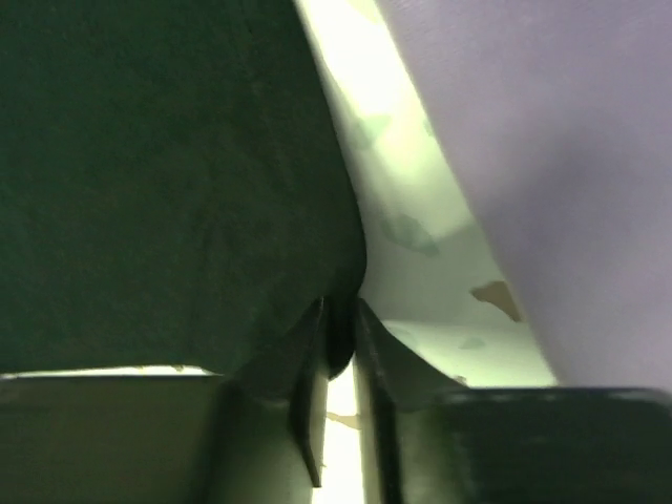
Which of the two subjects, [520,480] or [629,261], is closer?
[520,480]

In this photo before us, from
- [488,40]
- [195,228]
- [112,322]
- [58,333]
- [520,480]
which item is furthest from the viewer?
[58,333]

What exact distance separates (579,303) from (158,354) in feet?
0.643

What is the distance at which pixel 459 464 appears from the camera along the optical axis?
0.030 metres

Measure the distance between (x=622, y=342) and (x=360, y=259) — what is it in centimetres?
7.9

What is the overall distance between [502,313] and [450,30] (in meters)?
0.080

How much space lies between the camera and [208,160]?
14.0 centimetres

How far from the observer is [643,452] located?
0.030 m

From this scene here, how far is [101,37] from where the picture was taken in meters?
0.131

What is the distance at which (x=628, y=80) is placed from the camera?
85mm

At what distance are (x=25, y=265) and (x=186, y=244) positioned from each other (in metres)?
0.122

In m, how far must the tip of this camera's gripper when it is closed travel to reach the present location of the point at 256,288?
0.035

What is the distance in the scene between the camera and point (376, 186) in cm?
12.2

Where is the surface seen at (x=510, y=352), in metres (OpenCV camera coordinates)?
(0.054, 0.030, 0.133)

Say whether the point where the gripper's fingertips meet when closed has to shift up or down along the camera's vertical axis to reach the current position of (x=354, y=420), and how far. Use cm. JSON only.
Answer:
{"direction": "down", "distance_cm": 5.5}

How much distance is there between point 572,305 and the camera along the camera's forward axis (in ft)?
0.381

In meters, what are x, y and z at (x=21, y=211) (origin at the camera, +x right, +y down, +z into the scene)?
(-0.156, -0.023, 0.198)

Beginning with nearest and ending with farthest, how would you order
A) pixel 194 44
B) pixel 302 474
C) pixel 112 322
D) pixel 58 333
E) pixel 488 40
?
1. pixel 302 474
2. pixel 488 40
3. pixel 194 44
4. pixel 112 322
5. pixel 58 333

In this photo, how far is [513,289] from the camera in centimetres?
12.1

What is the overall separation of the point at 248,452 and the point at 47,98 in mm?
170

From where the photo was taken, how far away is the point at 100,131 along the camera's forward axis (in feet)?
0.503

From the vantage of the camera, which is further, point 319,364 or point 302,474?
point 319,364

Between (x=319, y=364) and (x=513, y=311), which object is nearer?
(x=319, y=364)

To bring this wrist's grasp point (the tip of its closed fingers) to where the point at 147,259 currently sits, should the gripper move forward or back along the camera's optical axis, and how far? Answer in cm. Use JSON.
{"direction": "forward", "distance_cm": 3.2}

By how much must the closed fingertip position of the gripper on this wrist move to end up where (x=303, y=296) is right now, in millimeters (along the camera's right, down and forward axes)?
(-13, -4, 1)

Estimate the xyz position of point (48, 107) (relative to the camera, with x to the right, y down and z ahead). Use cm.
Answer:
(-11.3, -5.8, 15.6)

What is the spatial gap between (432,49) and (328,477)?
20.9 cm
